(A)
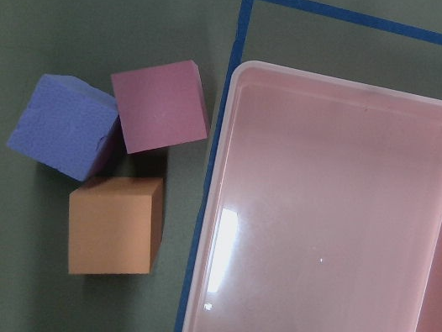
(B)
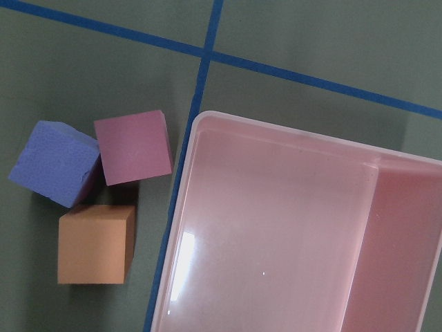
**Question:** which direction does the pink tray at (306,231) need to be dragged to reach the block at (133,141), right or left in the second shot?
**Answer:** Left.

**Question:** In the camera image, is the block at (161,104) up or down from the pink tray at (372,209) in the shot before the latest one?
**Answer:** Up.

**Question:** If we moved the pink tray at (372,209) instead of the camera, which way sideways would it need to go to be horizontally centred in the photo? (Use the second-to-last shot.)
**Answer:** Left.

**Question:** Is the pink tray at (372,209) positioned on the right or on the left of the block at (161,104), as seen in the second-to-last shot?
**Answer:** Right.

